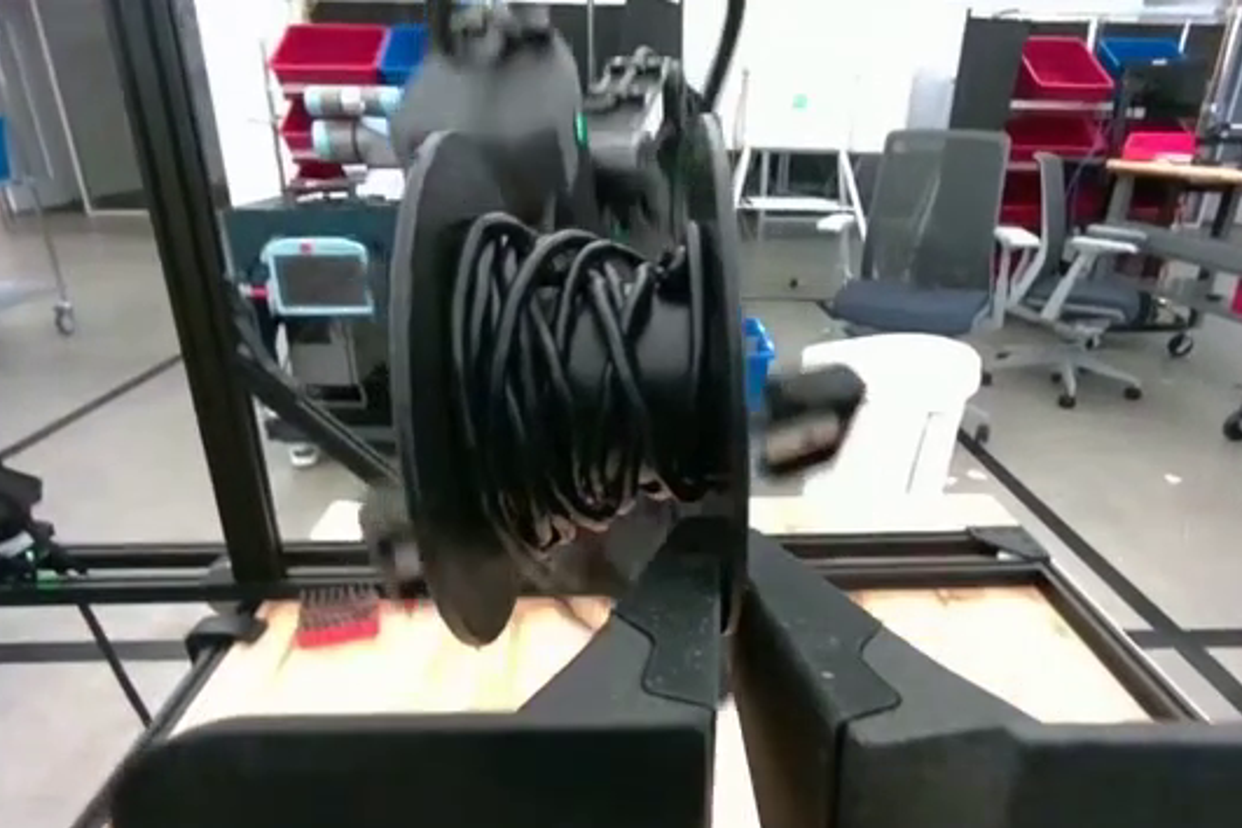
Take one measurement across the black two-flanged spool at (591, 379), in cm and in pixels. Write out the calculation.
Physical span ~ 4.5 cm
Edges: (393, 393), (743, 369)
Span in pixels = sqrt((743 - 393)**2 + (393 - 369)**2) = 351 px
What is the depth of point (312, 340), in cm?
253.6
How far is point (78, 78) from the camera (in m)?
4.835
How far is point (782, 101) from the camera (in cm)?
437.6
